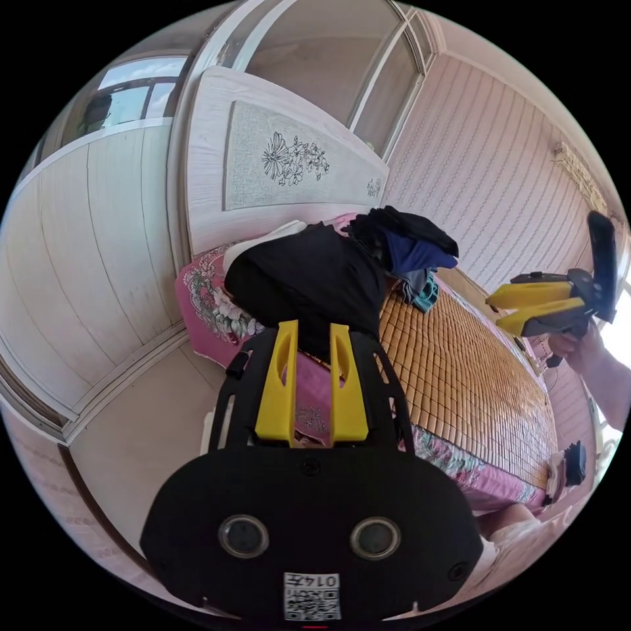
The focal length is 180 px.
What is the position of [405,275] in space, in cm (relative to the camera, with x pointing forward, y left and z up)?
(57.7, -29.4, 15.4)

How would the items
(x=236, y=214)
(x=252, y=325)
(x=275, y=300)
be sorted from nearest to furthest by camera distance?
1. (x=275, y=300)
2. (x=252, y=325)
3. (x=236, y=214)

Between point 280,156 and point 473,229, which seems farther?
point 473,229

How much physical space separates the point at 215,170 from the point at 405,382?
2.627ft

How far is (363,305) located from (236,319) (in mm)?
304

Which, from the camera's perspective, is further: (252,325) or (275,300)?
(252,325)

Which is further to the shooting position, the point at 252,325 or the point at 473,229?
the point at 473,229

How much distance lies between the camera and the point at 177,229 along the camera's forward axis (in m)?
0.53

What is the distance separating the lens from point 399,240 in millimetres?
535

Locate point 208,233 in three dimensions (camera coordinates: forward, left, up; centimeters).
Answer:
(50.5, 36.4, 28.6)

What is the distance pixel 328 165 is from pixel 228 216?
2.138ft

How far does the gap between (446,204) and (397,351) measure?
2.09 meters

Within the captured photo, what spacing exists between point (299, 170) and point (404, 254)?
23.15 inches

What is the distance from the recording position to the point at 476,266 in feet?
5.23

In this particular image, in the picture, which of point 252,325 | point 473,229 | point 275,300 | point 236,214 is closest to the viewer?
point 275,300

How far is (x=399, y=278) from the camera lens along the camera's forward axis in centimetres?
58.0

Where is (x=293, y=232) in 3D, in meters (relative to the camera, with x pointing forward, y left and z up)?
(0.456, 0.067, 0.234)

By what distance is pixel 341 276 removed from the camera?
0.39 meters

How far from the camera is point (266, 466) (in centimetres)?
4.5

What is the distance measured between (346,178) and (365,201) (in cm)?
56.4

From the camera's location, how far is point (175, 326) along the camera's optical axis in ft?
2.67

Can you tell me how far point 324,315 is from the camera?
0.30 meters

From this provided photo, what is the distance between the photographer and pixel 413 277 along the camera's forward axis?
607 millimetres
